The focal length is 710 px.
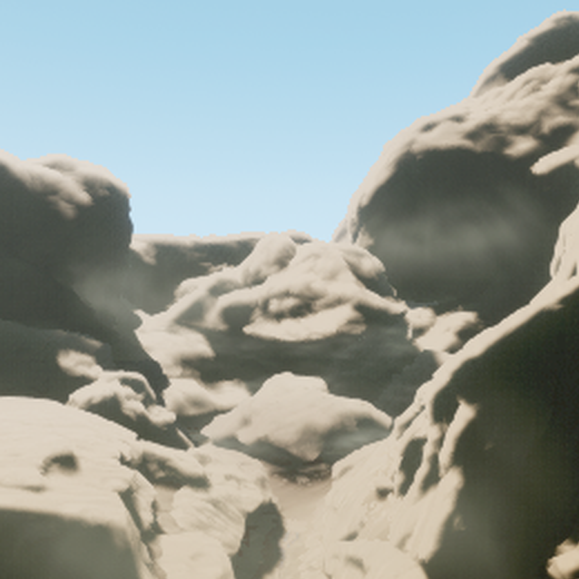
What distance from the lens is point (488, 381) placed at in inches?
1466

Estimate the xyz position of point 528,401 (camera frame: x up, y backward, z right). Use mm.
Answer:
(-5786, -34891, 11926)

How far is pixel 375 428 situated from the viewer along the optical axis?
77072mm

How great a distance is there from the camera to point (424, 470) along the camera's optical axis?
4048 cm

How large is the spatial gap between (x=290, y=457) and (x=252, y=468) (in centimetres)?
1072

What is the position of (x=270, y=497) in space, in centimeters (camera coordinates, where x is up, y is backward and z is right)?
(-1725, -5617, -154)

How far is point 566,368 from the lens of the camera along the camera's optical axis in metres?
35.4

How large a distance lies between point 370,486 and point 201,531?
1232 centimetres

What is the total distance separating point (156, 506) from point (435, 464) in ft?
63.2

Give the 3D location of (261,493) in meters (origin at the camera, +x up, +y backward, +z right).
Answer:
(-16.61, -55.29, -2.23)

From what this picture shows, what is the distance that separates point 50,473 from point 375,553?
18741 mm

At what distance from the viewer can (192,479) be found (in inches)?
2007

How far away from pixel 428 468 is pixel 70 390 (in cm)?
3606

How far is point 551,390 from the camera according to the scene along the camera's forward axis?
3520 centimetres

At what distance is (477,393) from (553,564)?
1016 cm

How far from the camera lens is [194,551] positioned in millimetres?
40166

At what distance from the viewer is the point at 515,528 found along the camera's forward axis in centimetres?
3236

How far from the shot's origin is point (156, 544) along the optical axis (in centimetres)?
3934
